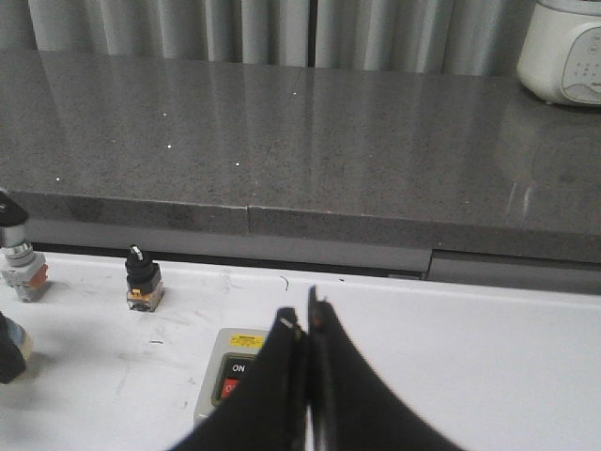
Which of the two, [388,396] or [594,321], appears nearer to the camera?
[388,396]

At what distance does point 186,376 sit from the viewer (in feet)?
1.490

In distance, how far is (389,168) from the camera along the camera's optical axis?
0.637m

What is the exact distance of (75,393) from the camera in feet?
1.423

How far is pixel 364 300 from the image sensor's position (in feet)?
1.812

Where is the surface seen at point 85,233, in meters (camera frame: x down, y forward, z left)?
(0.024, 0.599, 0.272)

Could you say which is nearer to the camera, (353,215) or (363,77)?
(353,215)

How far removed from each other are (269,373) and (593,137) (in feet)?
2.734

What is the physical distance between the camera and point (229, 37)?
1.083 meters

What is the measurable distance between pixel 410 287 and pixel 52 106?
65.8cm

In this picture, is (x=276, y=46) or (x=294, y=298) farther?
(x=276, y=46)

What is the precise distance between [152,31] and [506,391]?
1041 mm

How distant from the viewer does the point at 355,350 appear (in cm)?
8.7

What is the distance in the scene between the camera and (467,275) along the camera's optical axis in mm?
580

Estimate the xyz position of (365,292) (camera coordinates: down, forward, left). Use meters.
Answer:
(0.095, 0.564, -0.083)

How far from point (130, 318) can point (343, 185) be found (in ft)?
0.978

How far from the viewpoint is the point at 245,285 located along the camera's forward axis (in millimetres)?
569

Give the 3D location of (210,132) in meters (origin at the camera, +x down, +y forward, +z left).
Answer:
(-0.128, 0.725, 0.136)

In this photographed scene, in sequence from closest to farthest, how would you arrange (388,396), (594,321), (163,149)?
(388,396) < (594,321) < (163,149)

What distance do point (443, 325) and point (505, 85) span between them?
2.191 ft

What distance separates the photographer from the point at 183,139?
698mm

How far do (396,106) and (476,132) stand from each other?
6.30 inches

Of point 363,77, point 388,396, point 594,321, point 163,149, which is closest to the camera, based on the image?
point 388,396
